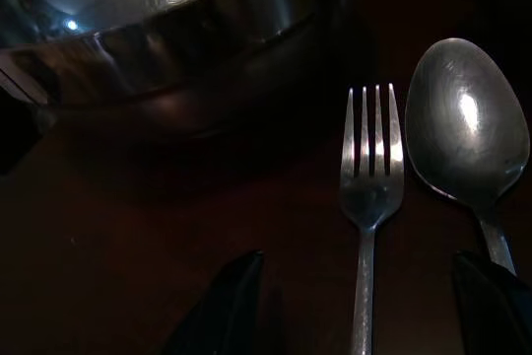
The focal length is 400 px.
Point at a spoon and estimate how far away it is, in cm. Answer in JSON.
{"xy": [466, 124], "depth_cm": 13.1}
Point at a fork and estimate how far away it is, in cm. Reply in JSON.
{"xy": [367, 192], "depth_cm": 12.2}
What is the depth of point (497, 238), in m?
0.114
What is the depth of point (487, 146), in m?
0.125
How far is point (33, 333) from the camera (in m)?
0.129
